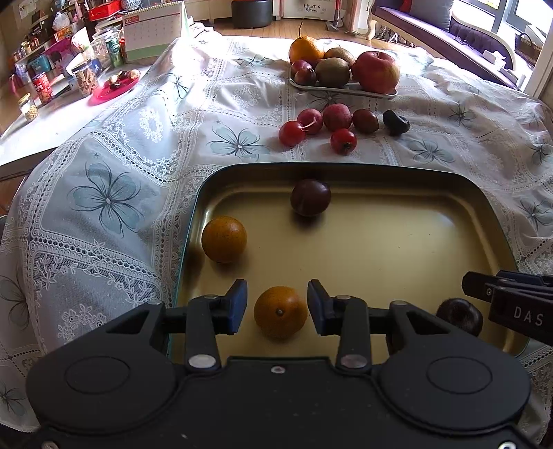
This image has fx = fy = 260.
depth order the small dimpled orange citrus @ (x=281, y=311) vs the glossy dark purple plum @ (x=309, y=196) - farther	glossy dark purple plum
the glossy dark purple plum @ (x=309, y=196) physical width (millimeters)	36
